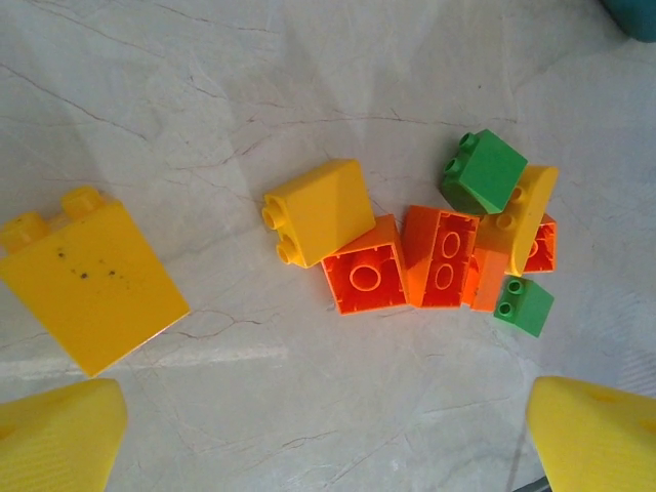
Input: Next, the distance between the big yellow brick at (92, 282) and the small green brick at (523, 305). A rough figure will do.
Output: 0.24 m
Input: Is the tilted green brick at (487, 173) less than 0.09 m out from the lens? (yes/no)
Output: no
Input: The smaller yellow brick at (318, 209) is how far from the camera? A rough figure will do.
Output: 0.16 m
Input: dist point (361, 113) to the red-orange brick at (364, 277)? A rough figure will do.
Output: 0.07 m
